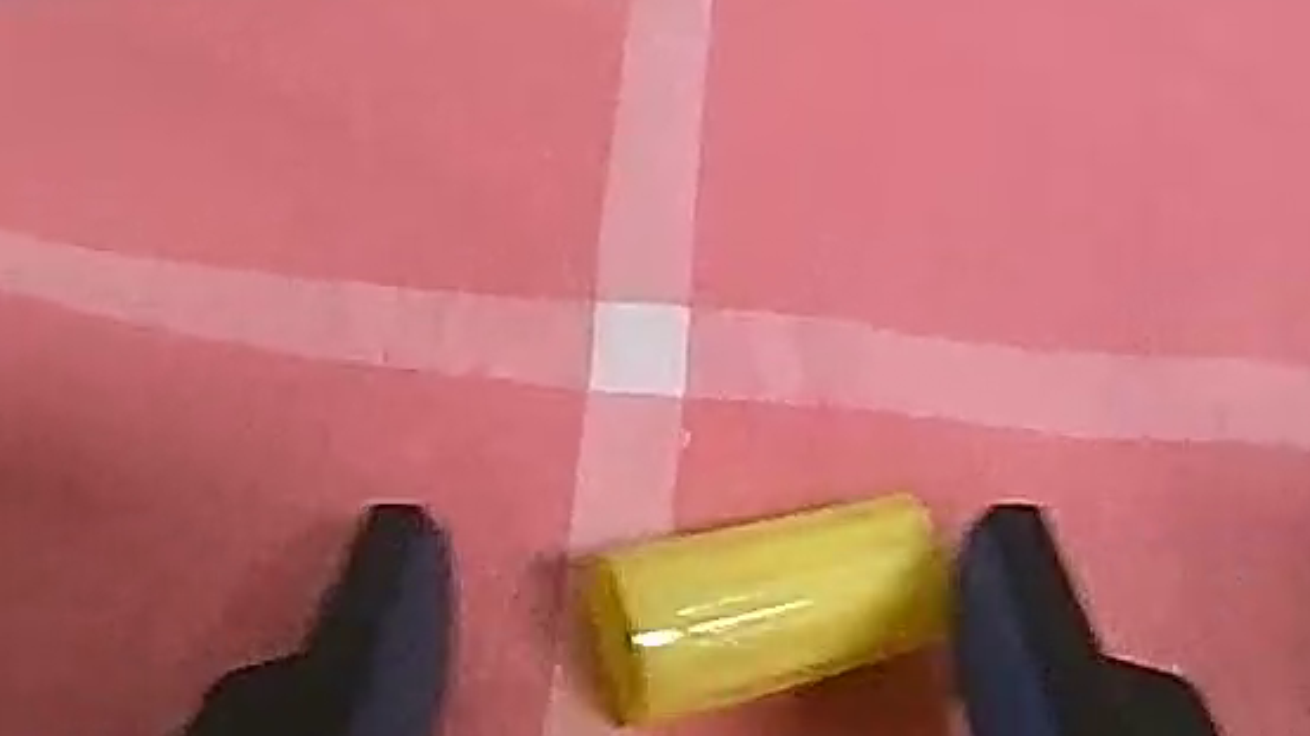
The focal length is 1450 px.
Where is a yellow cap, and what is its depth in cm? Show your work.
Position in the image: (727, 616)
Edges: (747, 523), (786, 688)
Apparent size = √((786 − 747)² + (688 − 523)²) = 170 px
Actual size ≈ 1.4 cm
Distance = focal length × actual size ÷ apparent size = 1450 × 1.4 ÷ 170 = 11.9 cm
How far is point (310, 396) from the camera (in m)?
0.130
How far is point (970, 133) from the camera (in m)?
0.155
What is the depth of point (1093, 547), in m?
0.124
